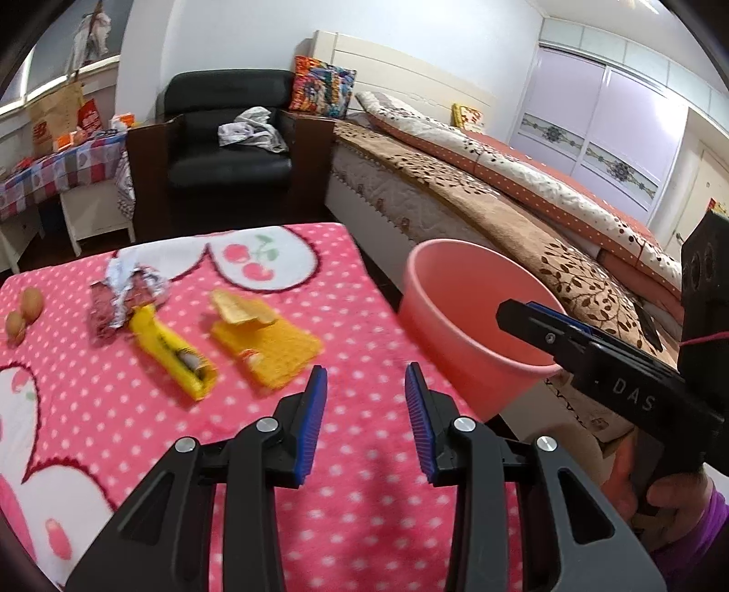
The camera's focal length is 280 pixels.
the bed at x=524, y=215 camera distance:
659 millimeters
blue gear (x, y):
not visible
